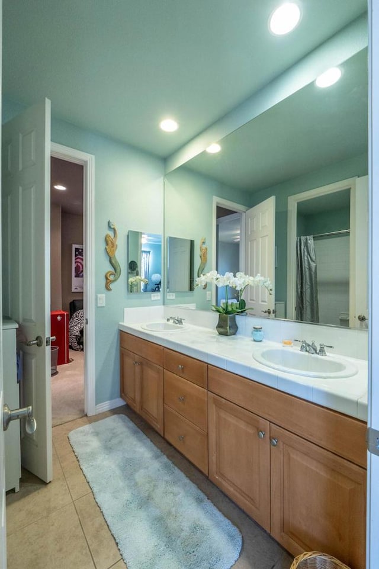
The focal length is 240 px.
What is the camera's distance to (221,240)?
7.09 ft

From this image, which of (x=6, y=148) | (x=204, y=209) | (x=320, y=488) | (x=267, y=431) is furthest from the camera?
(x=204, y=209)

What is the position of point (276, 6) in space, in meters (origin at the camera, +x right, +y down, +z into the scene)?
(0.44, -1.39, 1.22)

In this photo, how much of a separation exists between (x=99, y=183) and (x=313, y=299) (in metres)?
2.03

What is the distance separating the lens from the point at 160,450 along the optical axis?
5.84 feet

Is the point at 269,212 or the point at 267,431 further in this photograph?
the point at 269,212

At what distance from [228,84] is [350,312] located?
5.49 ft

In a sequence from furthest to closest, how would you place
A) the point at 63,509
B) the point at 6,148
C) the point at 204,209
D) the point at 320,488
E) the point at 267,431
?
the point at 204,209
the point at 6,148
the point at 63,509
the point at 267,431
the point at 320,488

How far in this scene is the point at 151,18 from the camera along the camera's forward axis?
128 cm

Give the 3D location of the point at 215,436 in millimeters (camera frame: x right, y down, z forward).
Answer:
(144, 850, 1365)

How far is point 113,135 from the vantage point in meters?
2.24

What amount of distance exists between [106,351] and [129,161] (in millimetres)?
1878

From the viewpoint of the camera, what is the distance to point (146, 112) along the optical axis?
1945 mm

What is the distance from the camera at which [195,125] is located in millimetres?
2098

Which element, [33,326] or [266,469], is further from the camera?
[33,326]

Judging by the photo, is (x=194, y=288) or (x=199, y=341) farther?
(x=194, y=288)

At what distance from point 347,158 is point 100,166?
195 cm

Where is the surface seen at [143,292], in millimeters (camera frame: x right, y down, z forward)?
(-482, 81, 2557)

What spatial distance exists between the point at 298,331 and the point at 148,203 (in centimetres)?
191

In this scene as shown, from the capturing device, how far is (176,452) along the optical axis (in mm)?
1774

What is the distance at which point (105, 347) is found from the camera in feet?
7.56

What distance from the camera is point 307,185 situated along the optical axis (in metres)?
1.55

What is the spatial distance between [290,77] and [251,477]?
2291mm
